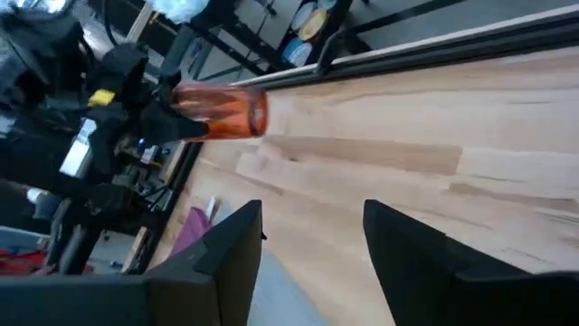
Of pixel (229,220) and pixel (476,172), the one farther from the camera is pixel (476,172).
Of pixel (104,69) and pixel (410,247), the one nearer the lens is pixel (410,247).
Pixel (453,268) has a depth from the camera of sixty-one millimetres.
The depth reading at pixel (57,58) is three hundred twenty-five millimetres.
